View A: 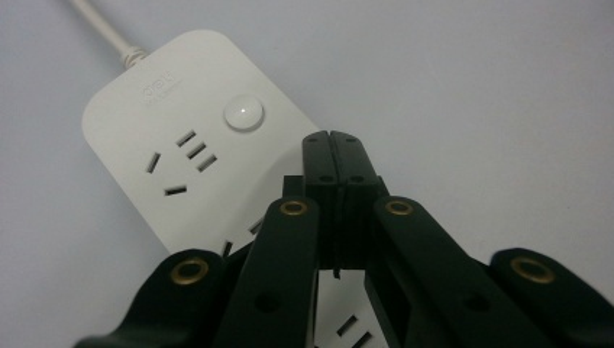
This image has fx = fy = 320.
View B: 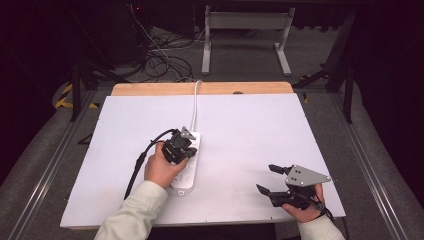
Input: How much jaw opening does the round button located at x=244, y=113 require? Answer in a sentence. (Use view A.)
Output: Measured across, the round button located at x=244, y=113 comes to 1.5 centimetres.
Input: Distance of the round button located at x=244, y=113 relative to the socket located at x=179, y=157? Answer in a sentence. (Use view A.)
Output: In the real scene, the socket located at x=179, y=157 and the round button located at x=244, y=113 are separated by 2.8 centimetres, point to point.
